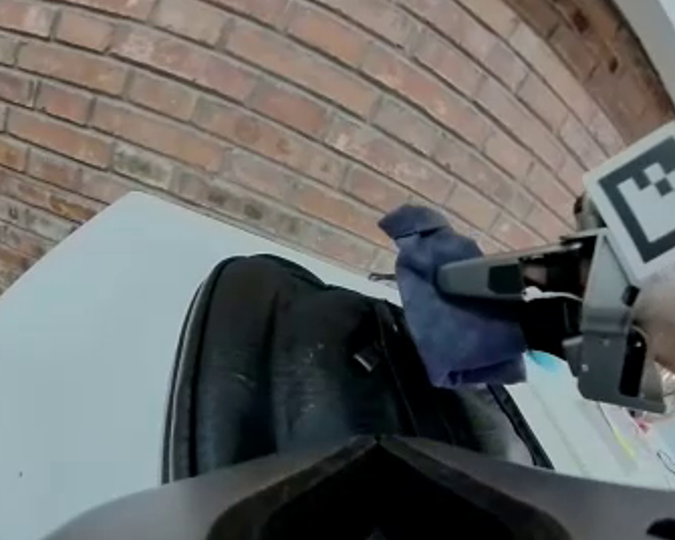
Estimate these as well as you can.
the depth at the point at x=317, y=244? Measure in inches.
around 21.6in
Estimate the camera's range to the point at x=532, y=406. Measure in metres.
around 0.464m
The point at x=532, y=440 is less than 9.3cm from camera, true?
no
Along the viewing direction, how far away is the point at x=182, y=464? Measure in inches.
around 3.7in
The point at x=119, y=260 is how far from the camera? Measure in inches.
around 12.9in
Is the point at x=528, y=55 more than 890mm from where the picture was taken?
no
